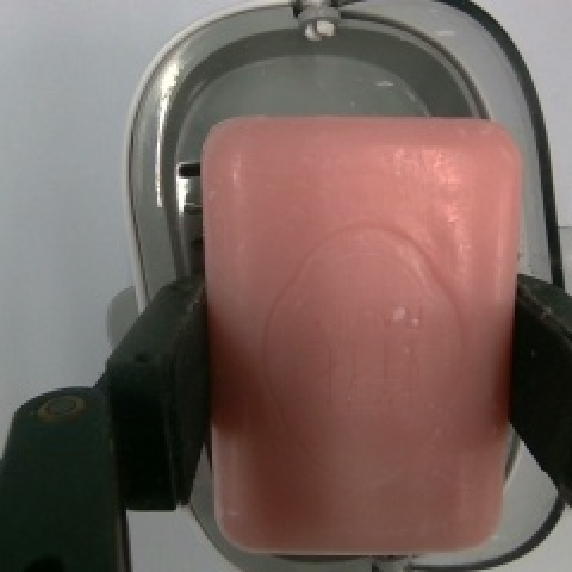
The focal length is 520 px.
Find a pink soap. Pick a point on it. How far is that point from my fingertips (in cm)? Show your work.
Where the fingertips would meet: at (354, 315), depth ≈ 11.2 cm
Pink soap: at (361, 206), depth ≈ 7.3 cm
Forward = object depth - fingertip depth = 7.3 - 11.2 = -3.9 cm
Right of the fingertips ≈ -0.2 cm
Down from the fingertips ≈ -1.8 cm
Distance = √(forward² + right² + down²) = √((-3.9)² + (-0.2)² + (-1.8)²) = 4.3 cm
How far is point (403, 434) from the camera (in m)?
0.08
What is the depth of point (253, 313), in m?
0.08
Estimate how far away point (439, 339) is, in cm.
7.6
